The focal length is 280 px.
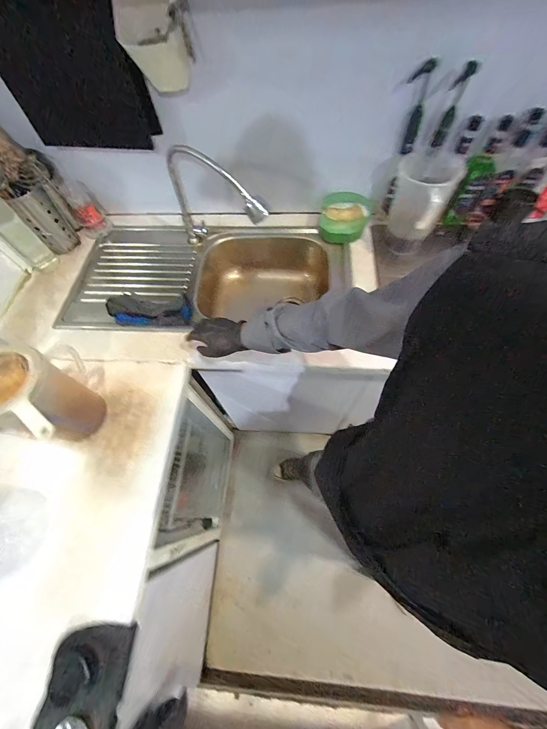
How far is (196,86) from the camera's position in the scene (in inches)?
28.52

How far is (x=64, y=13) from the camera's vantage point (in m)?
0.56

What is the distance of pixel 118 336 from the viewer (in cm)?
76.3

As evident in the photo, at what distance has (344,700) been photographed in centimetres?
102.1

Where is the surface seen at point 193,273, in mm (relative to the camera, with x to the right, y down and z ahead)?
(-250, -285, 861)

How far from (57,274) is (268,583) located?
59.95 inches

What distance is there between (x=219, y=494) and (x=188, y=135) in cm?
142.5

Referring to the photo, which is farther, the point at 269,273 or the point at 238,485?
the point at 238,485

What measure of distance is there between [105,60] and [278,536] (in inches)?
69.49

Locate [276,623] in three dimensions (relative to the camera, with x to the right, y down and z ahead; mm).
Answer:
(15, 1118, 1187)

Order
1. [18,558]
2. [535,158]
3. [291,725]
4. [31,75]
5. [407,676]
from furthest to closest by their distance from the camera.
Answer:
1. [407,676]
2. [291,725]
3. [535,158]
4. [31,75]
5. [18,558]

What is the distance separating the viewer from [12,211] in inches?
30.66

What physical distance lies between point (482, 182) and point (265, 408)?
976 millimetres

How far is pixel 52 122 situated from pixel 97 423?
0.81 metres

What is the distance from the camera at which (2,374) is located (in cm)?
51.7

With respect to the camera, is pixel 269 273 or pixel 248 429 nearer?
pixel 269 273

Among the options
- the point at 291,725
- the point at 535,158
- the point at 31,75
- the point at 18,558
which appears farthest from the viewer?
the point at 291,725

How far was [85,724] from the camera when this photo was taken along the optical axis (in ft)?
1.44

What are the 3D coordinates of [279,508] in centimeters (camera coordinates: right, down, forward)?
(2.9, 74.3, 142.4)

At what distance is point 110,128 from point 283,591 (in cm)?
183.1

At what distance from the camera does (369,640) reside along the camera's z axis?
3.893 feet

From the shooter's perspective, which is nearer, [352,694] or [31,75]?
[31,75]

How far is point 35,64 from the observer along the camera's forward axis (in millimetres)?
631
